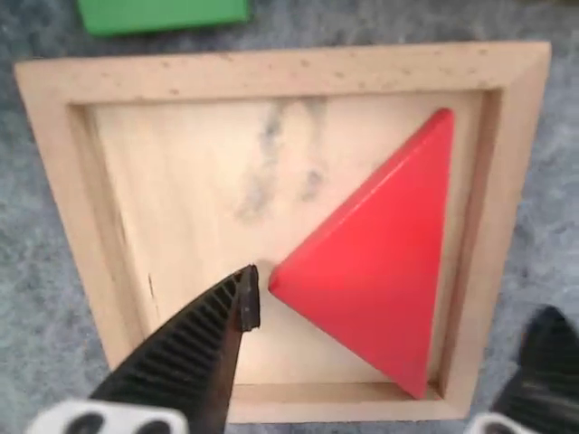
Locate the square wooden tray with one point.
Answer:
(272, 68)

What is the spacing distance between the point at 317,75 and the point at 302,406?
11.4cm

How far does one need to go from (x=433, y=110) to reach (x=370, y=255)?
4.6cm

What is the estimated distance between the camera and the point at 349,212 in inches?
4.81

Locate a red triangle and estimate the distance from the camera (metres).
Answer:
(380,262), 0.128 metres

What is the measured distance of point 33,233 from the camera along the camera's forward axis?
14.1 cm

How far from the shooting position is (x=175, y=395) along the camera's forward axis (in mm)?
81

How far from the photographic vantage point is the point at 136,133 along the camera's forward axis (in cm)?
12.4

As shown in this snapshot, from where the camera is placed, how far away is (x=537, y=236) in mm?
128

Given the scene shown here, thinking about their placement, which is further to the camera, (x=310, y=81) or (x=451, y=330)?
(x=451, y=330)

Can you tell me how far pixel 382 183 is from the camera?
119mm

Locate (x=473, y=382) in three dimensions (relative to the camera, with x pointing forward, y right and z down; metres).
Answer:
(0.153, 0.069, 0.063)

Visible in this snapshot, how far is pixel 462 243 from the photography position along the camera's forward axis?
0.14 m

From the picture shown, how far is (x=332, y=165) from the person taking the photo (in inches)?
5.00

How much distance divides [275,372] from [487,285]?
81 millimetres

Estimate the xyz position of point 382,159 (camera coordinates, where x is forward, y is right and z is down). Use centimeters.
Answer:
(12.6, 2.9, -1.6)
